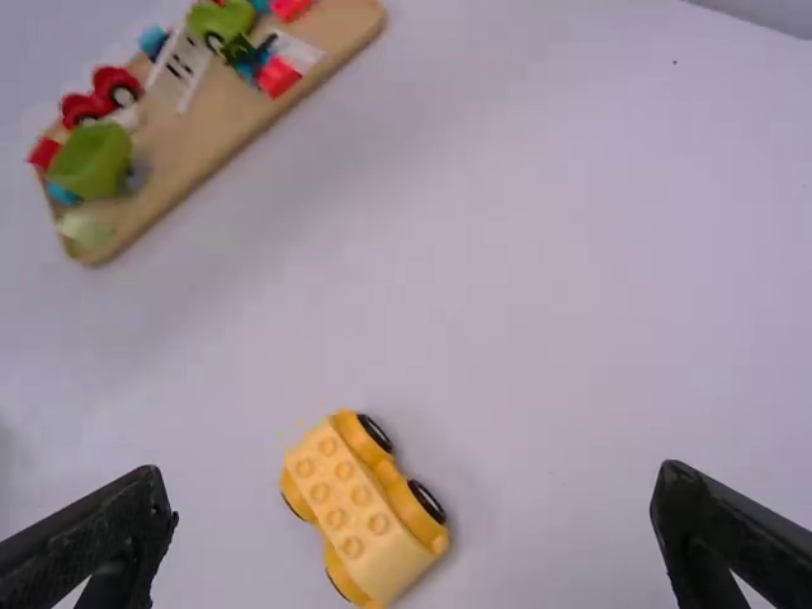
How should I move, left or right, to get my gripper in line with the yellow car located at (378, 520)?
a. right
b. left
b. left
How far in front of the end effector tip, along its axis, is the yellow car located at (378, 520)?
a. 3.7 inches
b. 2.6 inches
a. 3.7 inches
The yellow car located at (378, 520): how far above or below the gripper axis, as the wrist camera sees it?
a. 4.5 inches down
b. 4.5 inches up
a. 4.5 inches down
